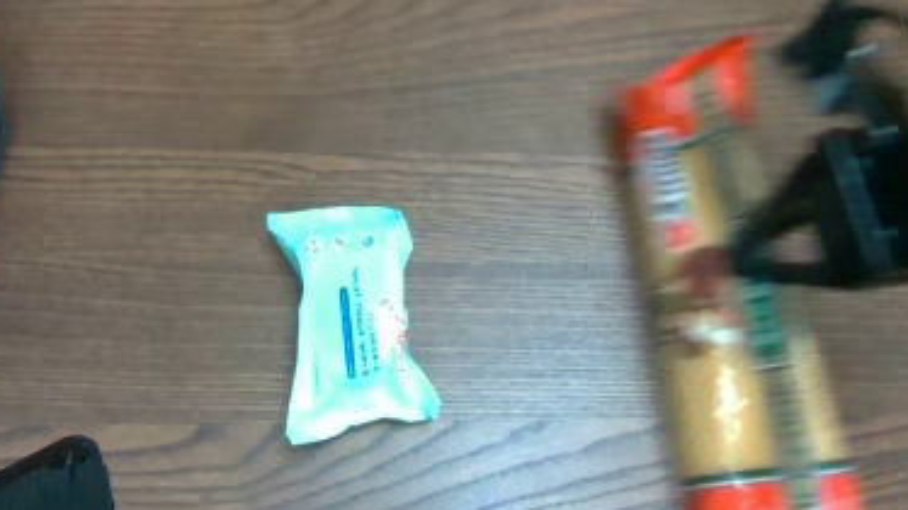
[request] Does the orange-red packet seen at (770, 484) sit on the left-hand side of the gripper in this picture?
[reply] No.
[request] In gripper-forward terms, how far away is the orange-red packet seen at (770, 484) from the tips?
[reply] Along where the gripper points, the separation between its tips and the orange-red packet seen at (770, 484) is 20.1 cm.
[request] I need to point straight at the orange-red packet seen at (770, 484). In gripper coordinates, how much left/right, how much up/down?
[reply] Aligning the claw with the orange-red packet seen at (770, 484) in the gripper's own frame takes 12.1 cm to the right and 20.7 cm down.
